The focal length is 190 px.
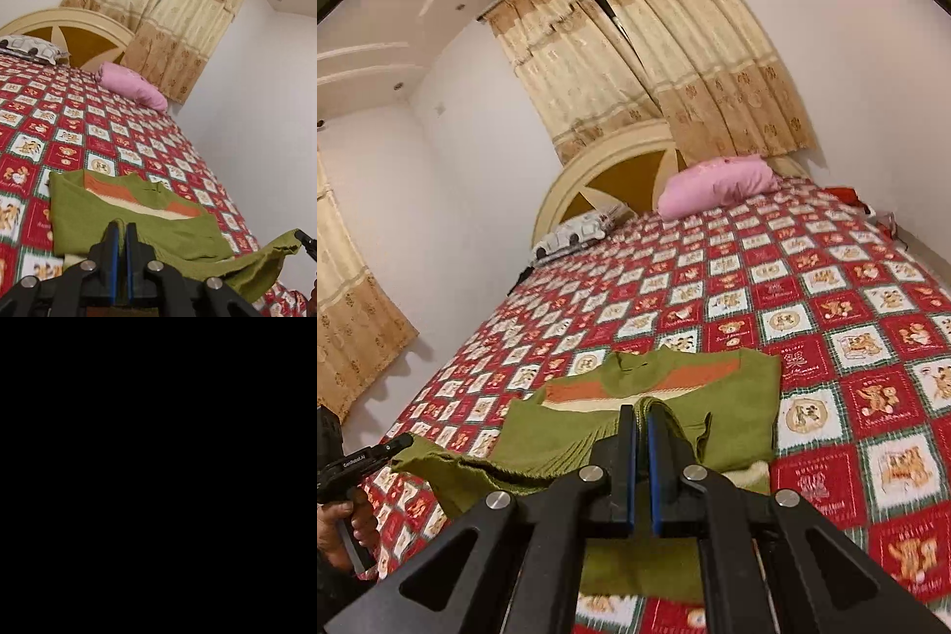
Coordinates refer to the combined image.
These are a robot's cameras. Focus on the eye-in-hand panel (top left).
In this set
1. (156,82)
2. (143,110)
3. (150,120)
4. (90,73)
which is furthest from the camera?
(156,82)

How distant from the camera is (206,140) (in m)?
2.303

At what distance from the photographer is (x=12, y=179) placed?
268 millimetres

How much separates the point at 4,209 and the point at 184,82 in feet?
6.385

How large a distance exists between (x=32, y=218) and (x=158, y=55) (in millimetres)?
1778

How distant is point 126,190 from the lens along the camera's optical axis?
425mm

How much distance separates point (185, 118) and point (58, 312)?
7.350 feet

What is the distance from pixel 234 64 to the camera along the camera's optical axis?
1892mm

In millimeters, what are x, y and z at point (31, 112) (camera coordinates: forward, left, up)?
(477, 374, 153)

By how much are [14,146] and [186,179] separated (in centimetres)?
55.8

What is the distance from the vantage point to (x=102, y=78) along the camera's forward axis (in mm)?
1170

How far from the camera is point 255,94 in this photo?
1689mm

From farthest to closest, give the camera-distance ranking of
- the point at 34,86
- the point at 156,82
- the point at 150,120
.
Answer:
the point at 156,82, the point at 150,120, the point at 34,86

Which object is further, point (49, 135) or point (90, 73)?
point (90, 73)

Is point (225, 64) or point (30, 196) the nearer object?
point (30, 196)

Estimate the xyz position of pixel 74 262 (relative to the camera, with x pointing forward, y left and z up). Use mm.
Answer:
(206, 107, -136)

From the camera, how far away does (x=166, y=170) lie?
63.9 centimetres

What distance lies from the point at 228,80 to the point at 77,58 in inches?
65.15

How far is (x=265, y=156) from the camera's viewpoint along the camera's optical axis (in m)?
1.510

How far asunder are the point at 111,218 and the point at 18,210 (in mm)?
163

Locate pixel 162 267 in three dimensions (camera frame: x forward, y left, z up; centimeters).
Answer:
(7.4, -0.4, -4.7)

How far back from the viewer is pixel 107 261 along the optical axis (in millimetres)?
75

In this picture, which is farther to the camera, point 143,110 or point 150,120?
point 143,110
